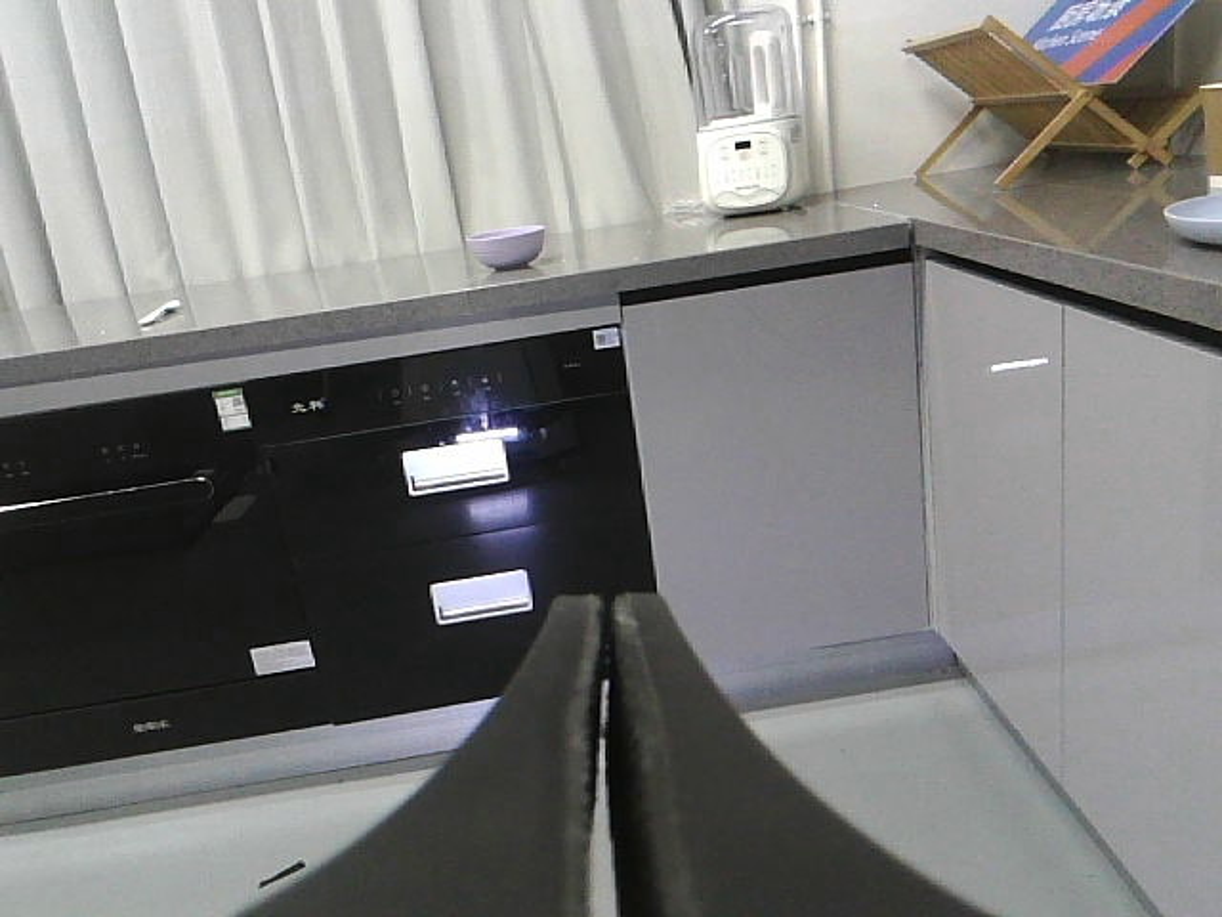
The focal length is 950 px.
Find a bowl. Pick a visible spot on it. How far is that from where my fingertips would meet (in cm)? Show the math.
Where the fingertips would meet: at (611, 666), depth ≈ 12.0 cm
Bowl: at (506, 243), depth ≈ 151.1 cm
Ahead = object depth - fingertip depth = 151.1 - 12.0 = 139.1 cm
Right of the fingertips ≈ -16.4 cm
Down from the fingertips ≈ -32.3 cm
Total distance = √(ahead² + right² + down²) = √(139.1² + (-16.4)² + (-32.3)²) = 143.7 cm
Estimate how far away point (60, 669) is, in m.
1.572
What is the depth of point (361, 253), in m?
2.034
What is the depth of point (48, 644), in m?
1.556
